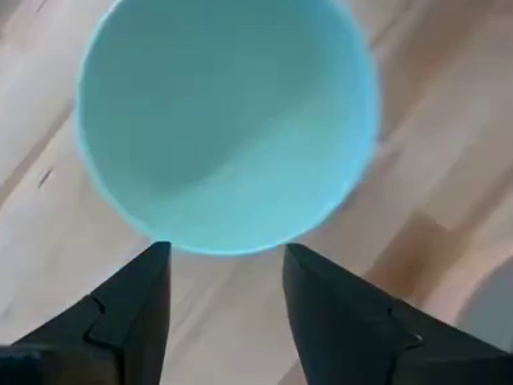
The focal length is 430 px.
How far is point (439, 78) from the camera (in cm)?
28.8
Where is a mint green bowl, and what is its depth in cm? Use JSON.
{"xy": [226, 106], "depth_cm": 28.7}
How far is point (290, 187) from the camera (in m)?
0.246
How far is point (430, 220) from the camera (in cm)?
29.2
